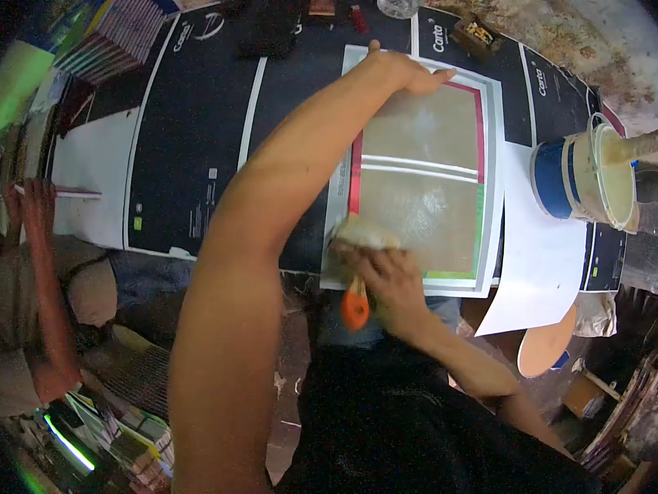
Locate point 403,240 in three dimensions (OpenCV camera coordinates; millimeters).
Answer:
(117, -11, 387)

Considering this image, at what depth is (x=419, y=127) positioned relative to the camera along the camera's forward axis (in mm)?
363

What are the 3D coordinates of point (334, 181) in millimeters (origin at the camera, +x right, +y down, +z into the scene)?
(8, -106, 397)

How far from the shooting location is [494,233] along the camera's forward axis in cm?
39.6

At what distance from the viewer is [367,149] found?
374 mm

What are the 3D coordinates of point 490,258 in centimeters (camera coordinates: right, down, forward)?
(30.3, 2.1, 40.3)

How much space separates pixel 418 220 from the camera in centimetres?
38.3

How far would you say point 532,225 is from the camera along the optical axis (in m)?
0.39

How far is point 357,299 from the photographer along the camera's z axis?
0.25 metres

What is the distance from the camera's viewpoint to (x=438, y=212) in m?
0.38

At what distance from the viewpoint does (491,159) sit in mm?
377

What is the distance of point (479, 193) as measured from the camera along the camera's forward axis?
374 millimetres
